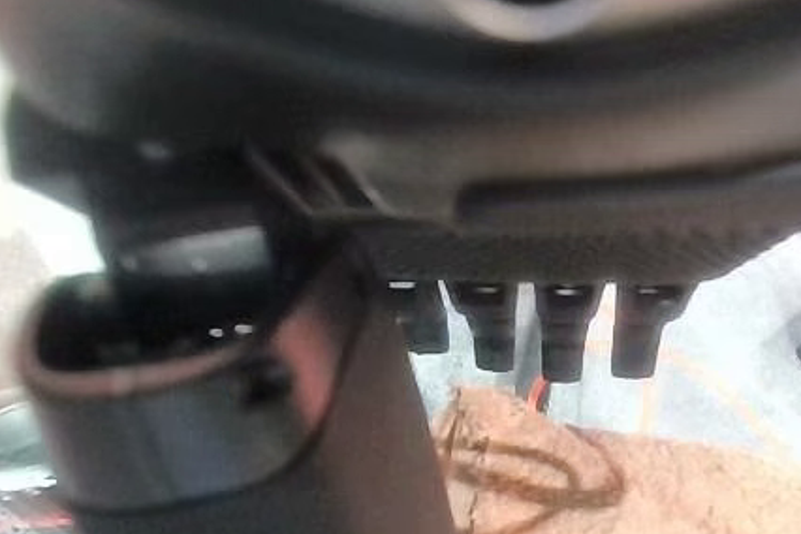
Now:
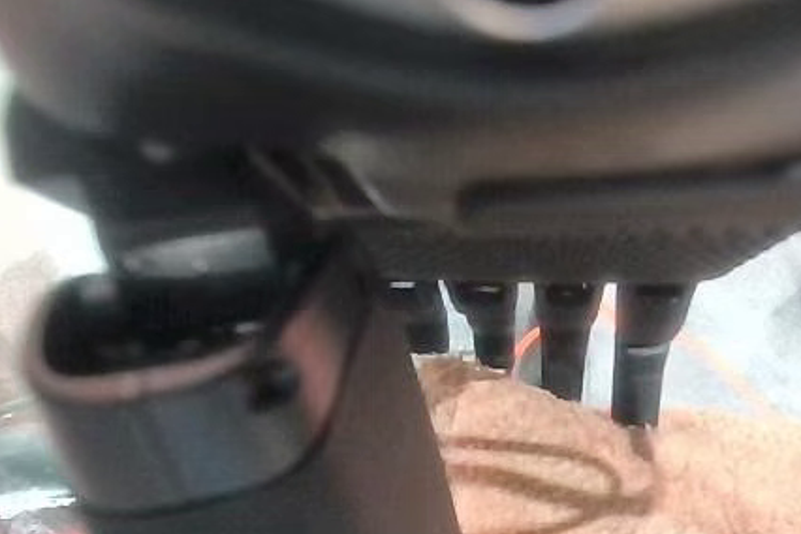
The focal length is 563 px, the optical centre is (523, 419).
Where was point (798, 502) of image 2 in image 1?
out of view
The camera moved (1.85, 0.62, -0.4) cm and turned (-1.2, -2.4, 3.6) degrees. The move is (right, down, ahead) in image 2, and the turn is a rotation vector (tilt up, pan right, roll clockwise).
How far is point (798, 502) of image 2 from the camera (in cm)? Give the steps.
Same point in image 1: out of view, so can't triangulate
Depth by eye ≈ 19.1 cm
